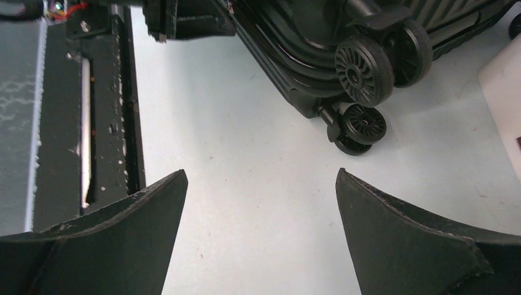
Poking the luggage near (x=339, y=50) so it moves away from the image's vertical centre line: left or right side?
left
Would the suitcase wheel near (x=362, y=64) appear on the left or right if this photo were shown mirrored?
left
